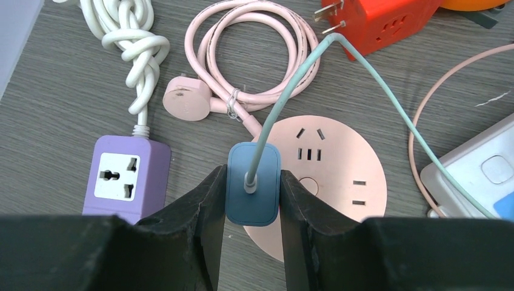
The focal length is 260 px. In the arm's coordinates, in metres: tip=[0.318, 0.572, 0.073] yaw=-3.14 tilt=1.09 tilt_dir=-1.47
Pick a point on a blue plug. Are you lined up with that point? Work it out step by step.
Blue plug: at (250, 208)
Spot straight below the gripper: (253, 175)
Gap right in the picture ≈ 0.002 m
Gap up in the picture ≈ -0.017 m
Picture right, in the arm's axes = (cos(yaw), sin(yaw)) = (cos(-3.14), sin(-3.14)) = (-1.000, -0.002)
Picture up, in the arm's axes = (-sin(yaw), cos(yaw)) = (0.002, -1.000)
Move = gap right × picture right + gap up × picture up = 0.002 × (-1.000, -0.002) + (-0.017) × (0.002, -1.000) = (-0.002, 0.017) m
Target = tip + move = (0.318, 0.572) + (-0.002, 0.017) = (0.316, 0.589) m
Distance to move = √((-0.002)² + 0.017²) = 0.017 m
Lined up (within 0.02 m)? 0.017 < 0.02, so yes
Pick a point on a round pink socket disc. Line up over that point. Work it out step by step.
Round pink socket disc: at (329, 156)
Spot straight below the gripper: (253, 175)
Gap right in the picture ≈ 0.045 m
Gap up in the picture ≈ 0.016 m
Picture right, in the arm's axes = (cos(yaw), sin(yaw)) = (cos(-3.14), sin(-3.14)) = (-1.000, -0.002)
Picture up, in the arm's axes = (-sin(yaw), cos(yaw)) = (0.002, -1.000)
Move = gap right × picture right + gap up × picture up = 0.045 × (-1.000, -0.002) + 0.016 × (0.002, -1.000) = (-0.045, -0.016) m
Target = tip + move = (0.318, 0.572) + (-0.045, -0.016) = (0.273, 0.556) m
Distance to move = √((-0.045)² + (-0.016)²) = 0.048 m
Lined up before moving (within 0.02 m)? 0.048 ≥ 0.02, so no
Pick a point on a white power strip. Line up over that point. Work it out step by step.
White power strip: at (479, 163)
Spot straight below the gripper: (253, 175)
Gap right in the picture ≈ 0.134 m
Gap up in the picture ≈ 0.009 m
Picture right, in the arm's axes = (cos(yaw), sin(yaw)) = (cos(-3.14), sin(-3.14)) = (-1.000, -0.002)
Picture up, in the arm's axes = (-sin(yaw), cos(yaw)) = (0.002, -1.000)
Move = gap right × picture right + gap up × picture up = 0.134 × (-1.000, -0.002) + 0.009 × (0.002, -1.000) = (-0.134, -0.009) m
Target = tip + move = (0.318, 0.572) + (-0.134, -0.009) = (0.184, 0.563) m
Distance to move = √((-0.134)² + (-0.009)²) = 0.134 m
Lined up before moving (within 0.02 m)? 0.134 ≥ 0.02, so no
